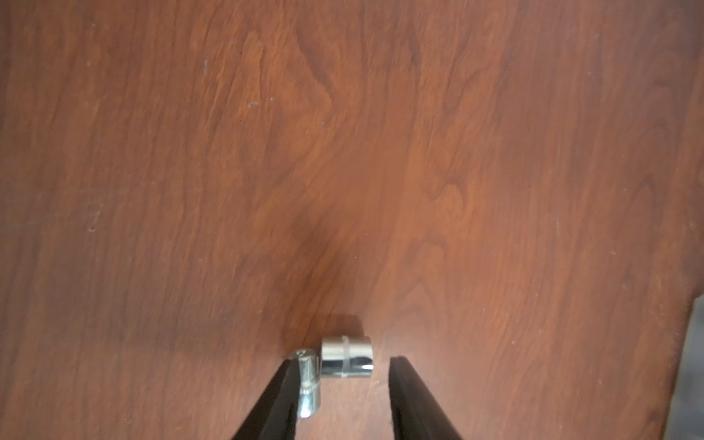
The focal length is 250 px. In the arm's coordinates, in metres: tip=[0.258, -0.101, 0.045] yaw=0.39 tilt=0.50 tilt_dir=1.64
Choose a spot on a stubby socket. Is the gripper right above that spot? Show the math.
Stubby socket: at (347, 356)
Spot straight below the gripper: (340, 340)
Offset right in the picture ~ 0.002 m
Offset up in the picture ~ -0.006 m
Picture right, in the arm's axes = (cos(yaw), sin(yaw)) = (cos(0.39), sin(0.39)) = (0.925, 0.380)
Picture up, in the arm's axes = (-sin(yaw), cos(yaw)) = (-0.380, 0.925)
Move = offset right * picture right + offset up * picture up = 0.002 * (0.925, 0.380) + (-0.006) * (-0.380, 0.925) = (0.004, -0.005) m
Target = tip + move = (0.258, -0.101) + (0.004, -0.005) = (0.262, -0.106) m
Length of the move = sqrt(0.004**2 + (-0.005)**2) = 0.006 m
Lined up (within 0.02 m)? 0.006 < 0.02, so yes
